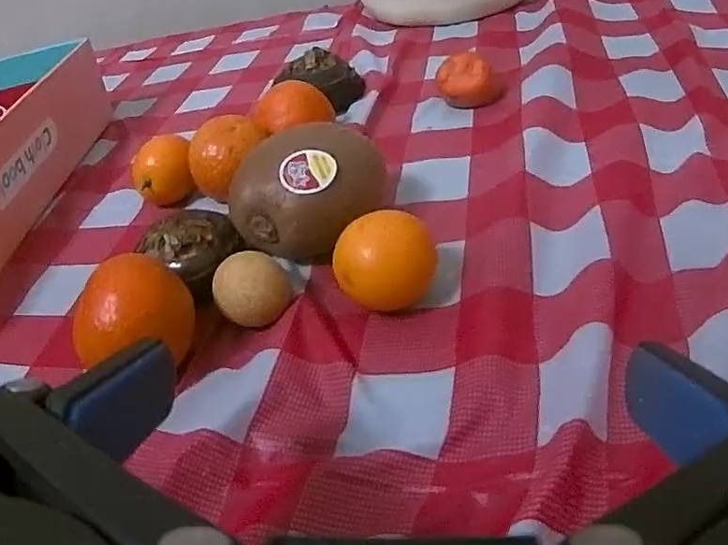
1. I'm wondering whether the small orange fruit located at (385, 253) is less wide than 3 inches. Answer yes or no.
yes
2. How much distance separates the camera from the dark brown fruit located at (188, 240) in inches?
9.1 inches
